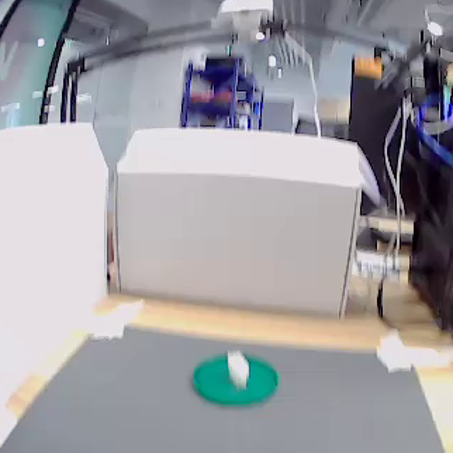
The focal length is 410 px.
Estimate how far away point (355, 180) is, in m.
0.492
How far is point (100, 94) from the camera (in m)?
3.347
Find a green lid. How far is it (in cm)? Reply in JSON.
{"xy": [214, 386], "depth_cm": 37.2}
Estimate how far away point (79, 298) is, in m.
0.473
